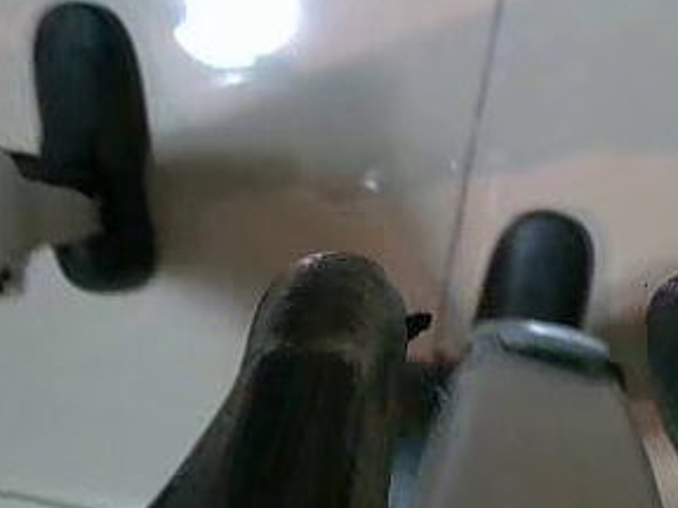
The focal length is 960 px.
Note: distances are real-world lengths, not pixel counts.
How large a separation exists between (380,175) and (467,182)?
5.7 cm

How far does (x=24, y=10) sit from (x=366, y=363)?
635 millimetres

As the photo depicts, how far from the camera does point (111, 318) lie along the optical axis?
2.219 ft

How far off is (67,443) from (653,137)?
17.89 inches

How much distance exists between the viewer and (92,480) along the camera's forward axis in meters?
0.703

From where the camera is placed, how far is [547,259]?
1.956 feet

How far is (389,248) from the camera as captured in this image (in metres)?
0.630

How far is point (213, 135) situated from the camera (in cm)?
64.2

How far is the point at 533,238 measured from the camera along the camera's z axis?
1.966 ft

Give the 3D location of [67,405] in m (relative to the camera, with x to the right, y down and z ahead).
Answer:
(-0.187, 0.106, 0.695)

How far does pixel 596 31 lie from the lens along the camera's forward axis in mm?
580

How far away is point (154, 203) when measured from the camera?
66.1 cm

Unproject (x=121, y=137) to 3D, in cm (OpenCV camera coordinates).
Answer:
(-13.4, -7.3, 61.7)

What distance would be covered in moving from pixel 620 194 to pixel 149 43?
320mm

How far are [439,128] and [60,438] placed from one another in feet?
1.136

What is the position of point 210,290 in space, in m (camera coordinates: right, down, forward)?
(-0.085, 0.024, 0.661)

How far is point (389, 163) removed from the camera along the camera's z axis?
2.032 ft

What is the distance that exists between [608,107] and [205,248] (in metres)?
0.282
